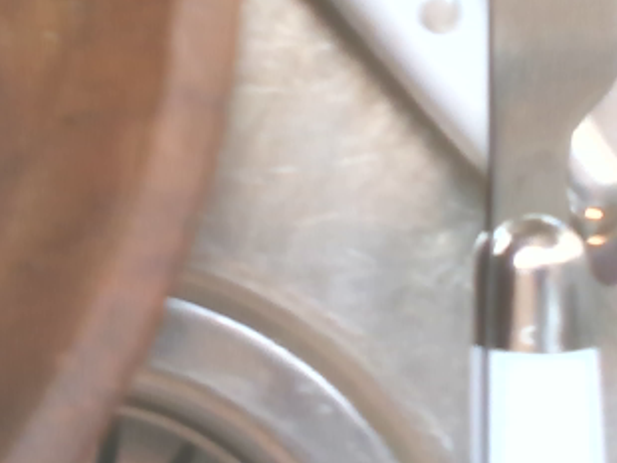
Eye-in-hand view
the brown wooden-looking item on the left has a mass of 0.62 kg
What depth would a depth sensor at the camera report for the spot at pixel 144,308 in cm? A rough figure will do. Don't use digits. ten centimetres
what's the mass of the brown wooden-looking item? 0.62 kg
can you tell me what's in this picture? it's a close-up of a scuffed metal sink with a round drain, a brown wooden-looking piece with a curved edge on the left, and some white-handled utensils on the right.
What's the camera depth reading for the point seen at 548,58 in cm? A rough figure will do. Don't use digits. fifteen centimetres
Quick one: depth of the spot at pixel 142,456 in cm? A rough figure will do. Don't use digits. sixteen centimetres
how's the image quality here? it's pretty soft and blurry, with some bright glare on the white and shiny parts.
